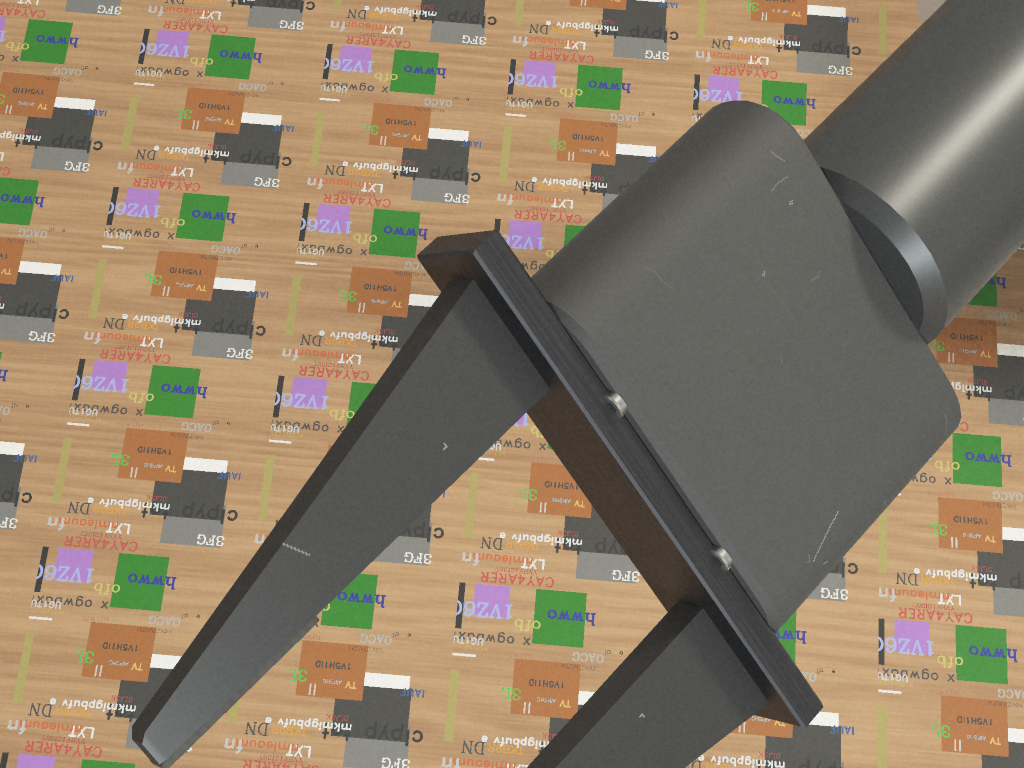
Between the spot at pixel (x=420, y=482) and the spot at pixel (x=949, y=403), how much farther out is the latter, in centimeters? 5 cm
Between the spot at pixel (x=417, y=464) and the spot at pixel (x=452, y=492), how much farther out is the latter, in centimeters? 118 cm
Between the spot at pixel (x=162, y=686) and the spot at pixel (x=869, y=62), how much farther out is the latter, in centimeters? 138 cm
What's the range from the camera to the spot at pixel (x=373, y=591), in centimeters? 145 cm
